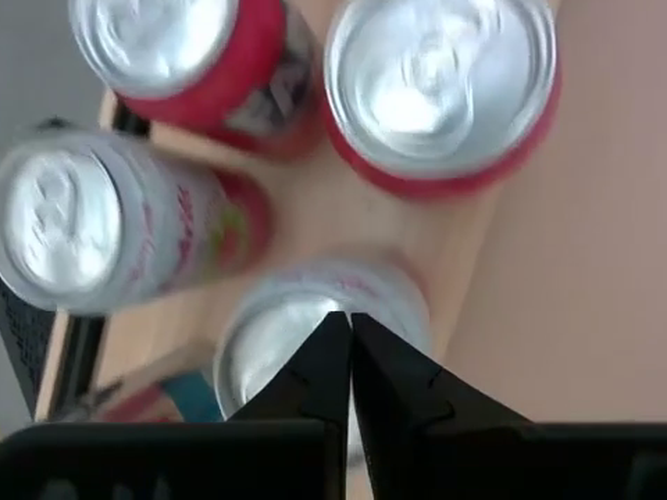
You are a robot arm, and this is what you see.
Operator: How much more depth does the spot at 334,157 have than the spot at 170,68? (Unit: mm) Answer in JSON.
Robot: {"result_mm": 117}
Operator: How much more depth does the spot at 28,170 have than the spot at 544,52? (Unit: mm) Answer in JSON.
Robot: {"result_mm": 27}
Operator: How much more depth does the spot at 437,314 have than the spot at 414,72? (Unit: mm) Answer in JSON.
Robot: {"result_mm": 126}
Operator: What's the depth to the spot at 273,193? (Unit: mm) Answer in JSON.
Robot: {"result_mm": 251}
